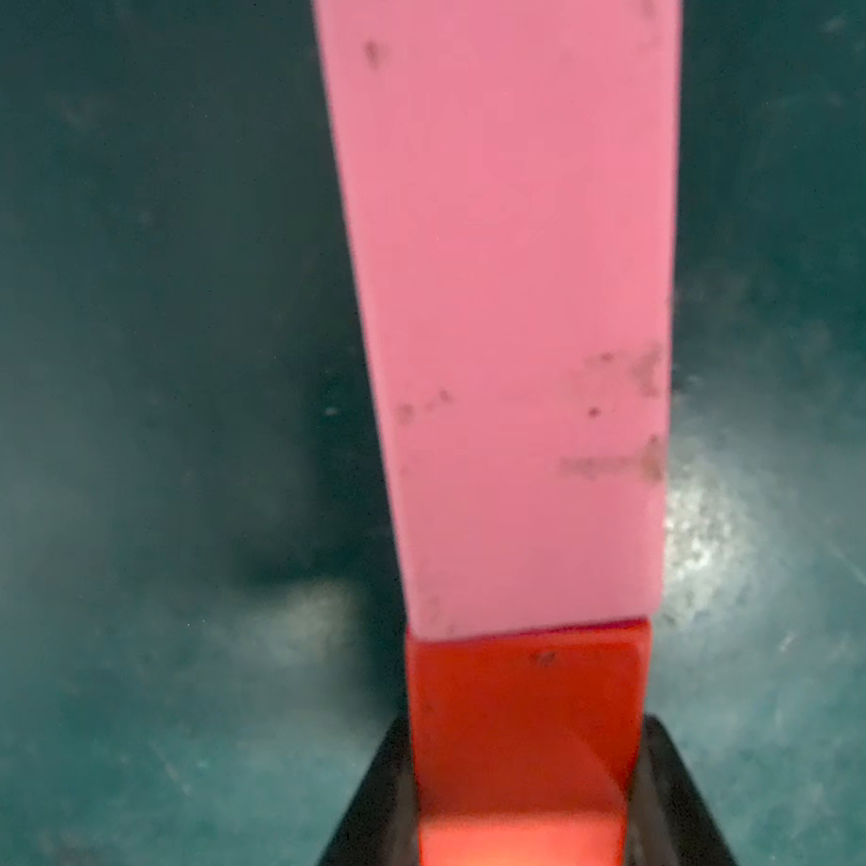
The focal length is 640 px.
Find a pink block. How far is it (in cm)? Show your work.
Location: (550, 379)
Edges: (360, 307), (671, 285)
Size in the image = √((671 − 360)² + (307 − 285)²) = 312 px
Actual size ≈ 2.8 cm
Distance = focal length × actual size ÷ size in the image = 640 × 2.8 ÷ 312 = 5.7 cm
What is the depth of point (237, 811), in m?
0.09
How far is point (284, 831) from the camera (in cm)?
9.5
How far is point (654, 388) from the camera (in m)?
0.06
